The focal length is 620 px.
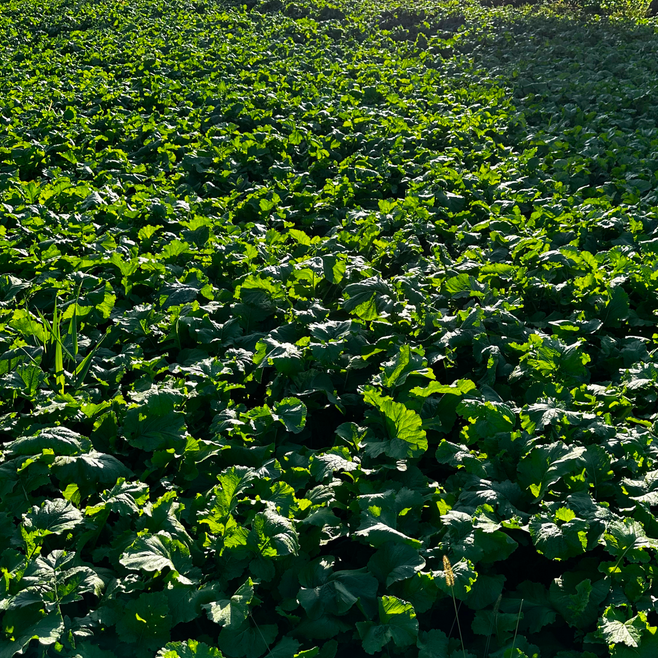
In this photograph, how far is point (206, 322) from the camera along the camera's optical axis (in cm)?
362

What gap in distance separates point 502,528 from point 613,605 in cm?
46

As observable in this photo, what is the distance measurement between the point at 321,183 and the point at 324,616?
498 centimetres

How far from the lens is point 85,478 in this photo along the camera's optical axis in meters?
2.60

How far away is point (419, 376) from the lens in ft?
10.5

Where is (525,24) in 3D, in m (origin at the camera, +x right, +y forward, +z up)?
(4.81, 15.17, 7.45)

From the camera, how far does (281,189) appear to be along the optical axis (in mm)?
6030

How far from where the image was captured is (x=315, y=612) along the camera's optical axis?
2147 millimetres

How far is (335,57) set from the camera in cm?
1217

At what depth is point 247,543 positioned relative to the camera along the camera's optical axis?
2225 millimetres

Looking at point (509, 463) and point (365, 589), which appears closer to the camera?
point (365, 589)

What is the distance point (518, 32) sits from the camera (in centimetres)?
1429

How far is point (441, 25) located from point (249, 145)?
1105 cm

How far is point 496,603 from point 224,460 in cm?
129

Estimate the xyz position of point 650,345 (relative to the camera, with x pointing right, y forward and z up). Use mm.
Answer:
(1941, 3677, -102)

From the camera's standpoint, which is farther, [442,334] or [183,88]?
[183,88]

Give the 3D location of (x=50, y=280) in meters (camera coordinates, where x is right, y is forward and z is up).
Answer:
(-1.78, 4.10, 0.31)

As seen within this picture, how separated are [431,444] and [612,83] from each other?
8380 millimetres

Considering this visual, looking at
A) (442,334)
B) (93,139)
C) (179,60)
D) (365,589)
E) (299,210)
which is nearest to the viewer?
(365,589)

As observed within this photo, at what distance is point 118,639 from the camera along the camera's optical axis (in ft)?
7.05

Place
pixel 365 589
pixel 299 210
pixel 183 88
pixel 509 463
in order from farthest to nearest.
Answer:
pixel 183 88 → pixel 299 210 → pixel 509 463 → pixel 365 589

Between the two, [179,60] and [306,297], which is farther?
[179,60]

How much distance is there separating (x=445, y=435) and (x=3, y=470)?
1949mm
